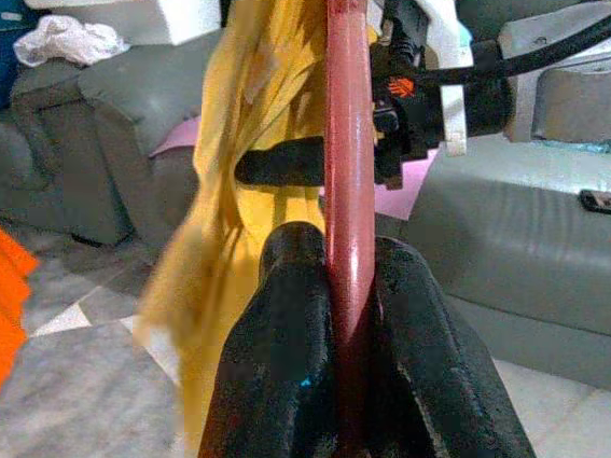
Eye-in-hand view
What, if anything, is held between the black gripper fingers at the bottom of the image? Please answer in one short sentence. The gripper is holding a long, reddish-pink bar.
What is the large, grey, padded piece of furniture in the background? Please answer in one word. Sofa
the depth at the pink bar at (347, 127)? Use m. roughly 0.081 m
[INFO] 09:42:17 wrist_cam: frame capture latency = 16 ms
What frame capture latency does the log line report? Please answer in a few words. 16 ms
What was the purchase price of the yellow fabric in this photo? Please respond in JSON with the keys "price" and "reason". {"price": null, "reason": "The purchase price cannot be determined from the photo."}
